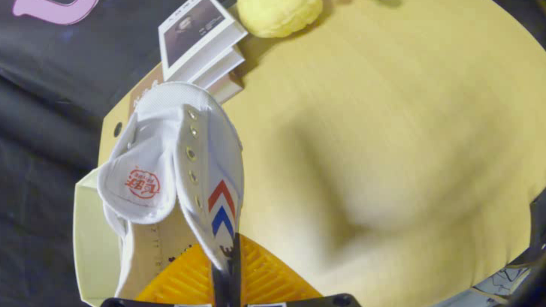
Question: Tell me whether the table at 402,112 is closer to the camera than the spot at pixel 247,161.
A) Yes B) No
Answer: A

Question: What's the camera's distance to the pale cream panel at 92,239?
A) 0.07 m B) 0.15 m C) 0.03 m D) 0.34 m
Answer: D

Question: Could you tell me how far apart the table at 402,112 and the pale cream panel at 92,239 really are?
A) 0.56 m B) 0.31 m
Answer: A

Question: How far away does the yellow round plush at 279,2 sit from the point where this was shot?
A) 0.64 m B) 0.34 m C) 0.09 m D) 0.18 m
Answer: B

